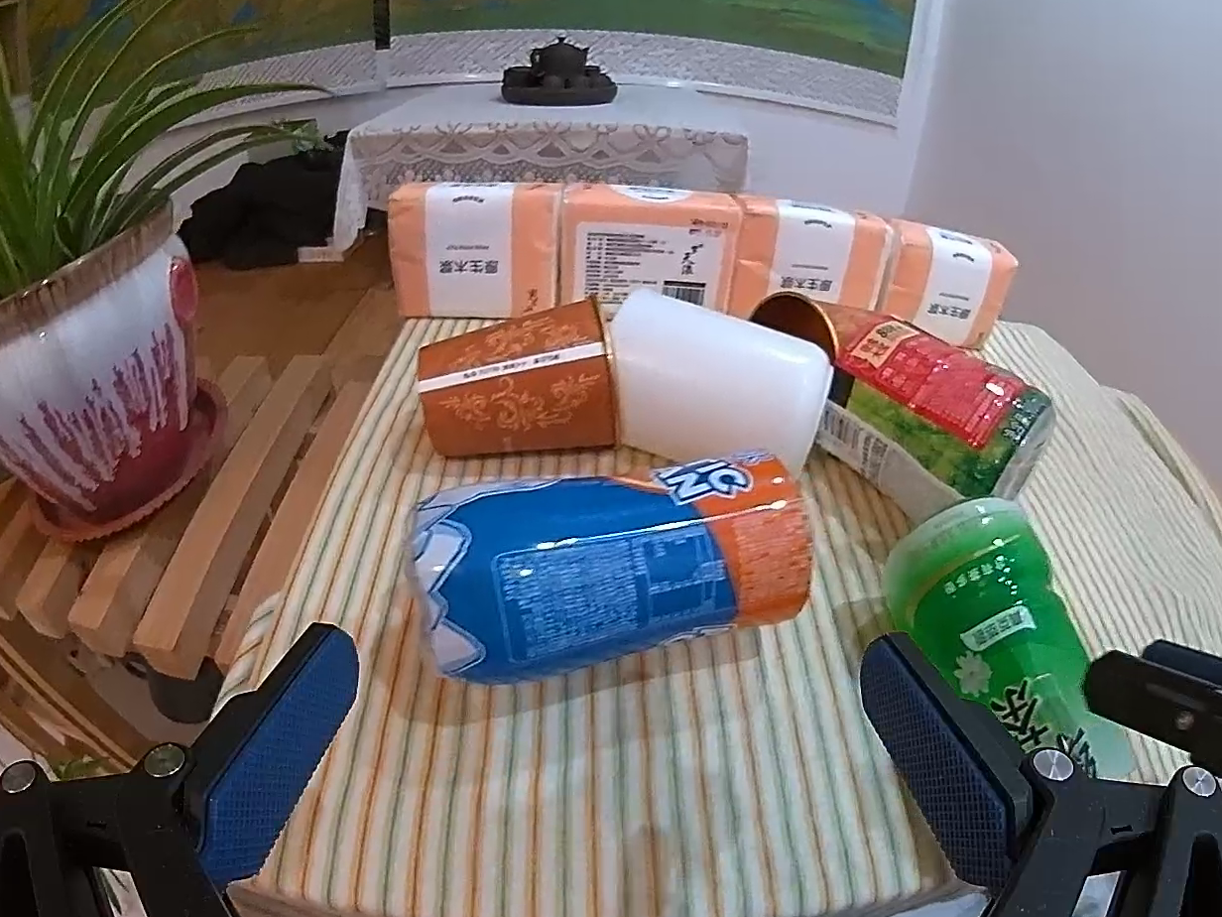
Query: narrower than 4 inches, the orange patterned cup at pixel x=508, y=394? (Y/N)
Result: Y
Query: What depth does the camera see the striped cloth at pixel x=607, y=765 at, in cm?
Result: around 18.3 centimetres
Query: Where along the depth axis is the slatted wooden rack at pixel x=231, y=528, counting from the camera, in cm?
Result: around 28.0 centimetres
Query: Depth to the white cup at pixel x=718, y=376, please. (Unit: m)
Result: around 0.253 metres
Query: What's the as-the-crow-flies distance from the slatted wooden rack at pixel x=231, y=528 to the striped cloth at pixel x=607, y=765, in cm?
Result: around 23.2 centimetres
